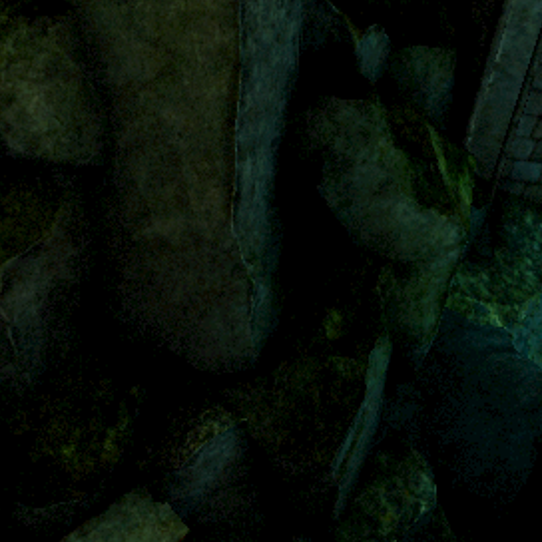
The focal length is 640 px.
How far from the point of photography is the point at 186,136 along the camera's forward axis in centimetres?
448

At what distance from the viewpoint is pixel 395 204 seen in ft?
18.8

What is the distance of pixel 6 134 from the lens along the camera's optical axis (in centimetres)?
428

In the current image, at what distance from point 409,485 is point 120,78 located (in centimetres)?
517

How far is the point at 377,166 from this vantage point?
5557mm

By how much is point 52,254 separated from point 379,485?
436cm

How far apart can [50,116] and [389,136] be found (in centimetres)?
276

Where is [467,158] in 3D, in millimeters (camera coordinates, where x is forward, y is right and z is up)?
(6544, 2078, 1190)

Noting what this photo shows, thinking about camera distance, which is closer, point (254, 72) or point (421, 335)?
point (254, 72)

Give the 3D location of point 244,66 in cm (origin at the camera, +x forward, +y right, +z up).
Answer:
(428, -17, 138)

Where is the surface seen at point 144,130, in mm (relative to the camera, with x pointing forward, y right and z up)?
(4524, -870, 991)

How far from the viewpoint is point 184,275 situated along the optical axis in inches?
194

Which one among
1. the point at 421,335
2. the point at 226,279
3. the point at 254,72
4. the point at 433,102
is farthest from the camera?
the point at 433,102

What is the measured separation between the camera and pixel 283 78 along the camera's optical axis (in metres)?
4.93

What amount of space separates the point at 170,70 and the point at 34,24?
2.90 ft

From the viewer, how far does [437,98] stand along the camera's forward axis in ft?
23.0

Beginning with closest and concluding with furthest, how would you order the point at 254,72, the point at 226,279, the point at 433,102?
1. the point at 254,72
2. the point at 226,279
3. the point at 433,102

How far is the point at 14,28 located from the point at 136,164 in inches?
44.5

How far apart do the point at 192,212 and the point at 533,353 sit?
5.30m

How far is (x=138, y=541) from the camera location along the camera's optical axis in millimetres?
5050

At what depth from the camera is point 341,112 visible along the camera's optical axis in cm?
528
